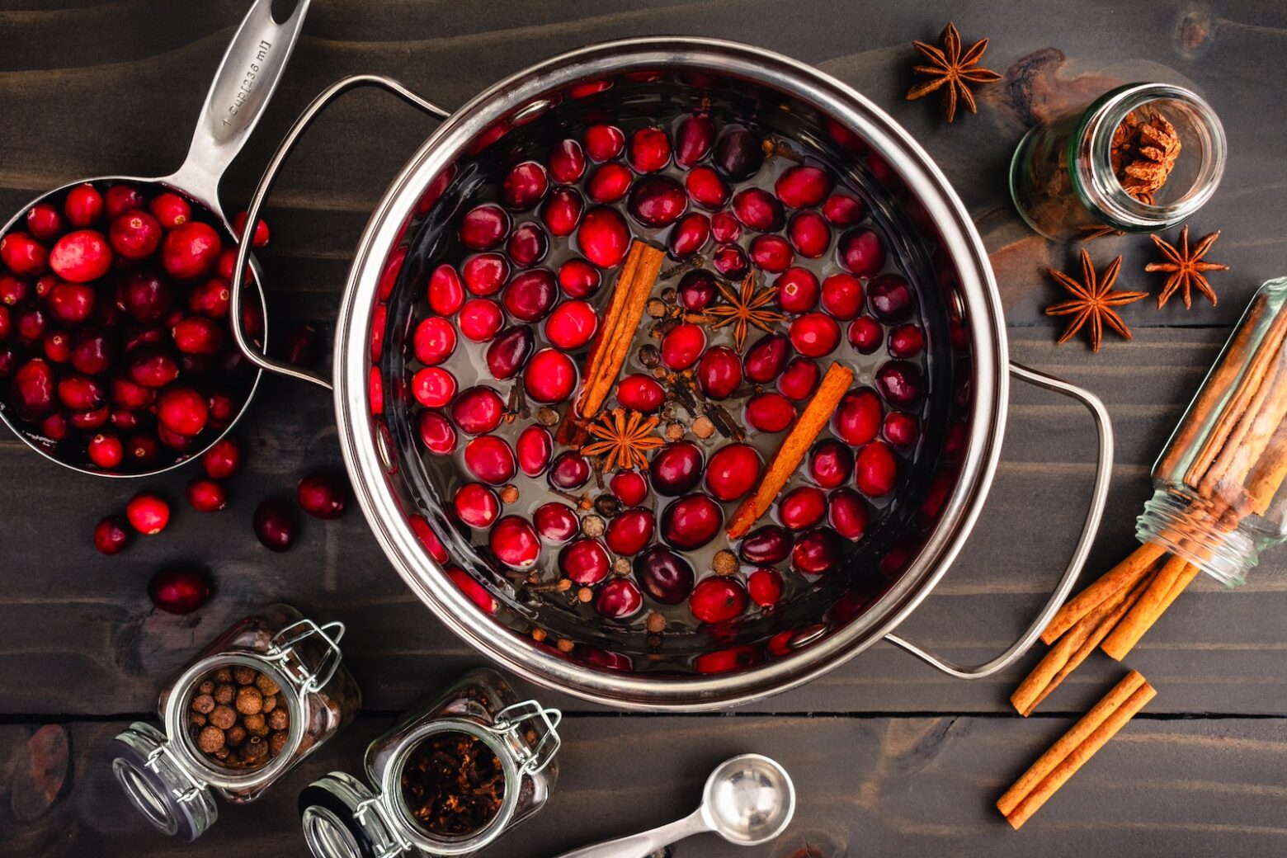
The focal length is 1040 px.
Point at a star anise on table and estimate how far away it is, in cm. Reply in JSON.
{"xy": [1093, 301], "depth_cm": 38.3}
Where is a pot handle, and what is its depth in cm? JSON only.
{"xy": [1077, 551], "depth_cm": 32.1}
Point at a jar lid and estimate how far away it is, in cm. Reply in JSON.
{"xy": [161, 784], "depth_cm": 37.0}
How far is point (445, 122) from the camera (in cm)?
31.2
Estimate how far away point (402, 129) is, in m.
0.386
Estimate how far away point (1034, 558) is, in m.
0.398
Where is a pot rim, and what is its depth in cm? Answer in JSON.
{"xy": [374, 459], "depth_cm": 32.7}
